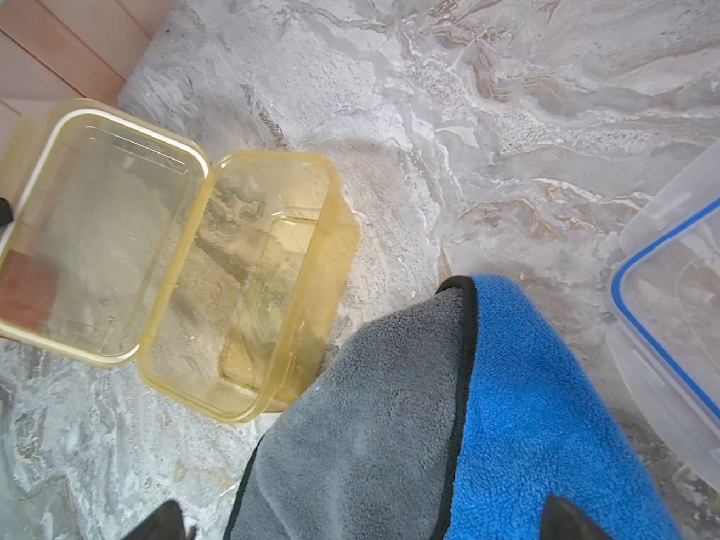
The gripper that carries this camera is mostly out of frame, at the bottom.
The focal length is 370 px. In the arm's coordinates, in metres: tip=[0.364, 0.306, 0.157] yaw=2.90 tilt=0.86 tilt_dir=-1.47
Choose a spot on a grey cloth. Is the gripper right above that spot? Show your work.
Grey cloth: at (332, 520)
Going straight down, the gripper lands at: (441, 488)
Offset right in the picture: about -0.064 m
Offset up in the picture: about -0.019 m
Picture right, in the arm's axes = (cos(yaw), sin(yaw)) = (cos(2.90), sin(2.90)) = (-0.971, 0.239)
Picture up, in the arm's axes = (-sin(yaw), cos(yaw)) = (-0.239, -0.971)
Move = offset right * picture right + offset up * picture up = -0.064 * (-0.971, 0.239) + (-0.019) * (-0.239, -0.971) = (0.067, 0.003) m
Goal = tip + move = (0.364, 0.306) + (0.067, 0.003) = (0.431, 0.309) m
Distance to move = sqrt(0.067^2 + 0.003^2) = 0.067 m
Lined up (within 0.02 m)? 0.067 >= 0.02, so no
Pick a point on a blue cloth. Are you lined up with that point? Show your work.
Blue cloth: at (544, 441)
Going straight down, the gripper lands at: (441, 488)
Offset right in the picture: about 0.049 m
Offset up in the picture: about 0.020 m
Picture right, in the arm's axes = (cos(yaw), sin(yaw)) = (cos(2.90), sin(2.90)) = (-0.971, 0.239)
Picture up, in the arm's axes = (-sin(yaw), cos(yaw)) = (-0.239, -0.971)
Move = offset right * picture right + offset up * picture up = 0.049 * (-0.971, 0.239) + 0.020 * (-0.239, -0.971) = (-0.052, -0.008) m
Goal = tip + move = (0.364, 0.306) + (-0.052, -0.008) = (0.312, 0.298) m
Distance to move = sqrt((-0.052)^2 + (-0.008)^2) = 0.053 m
Lined up (within 0.02 m)? 0.053 >= 0.02, so no
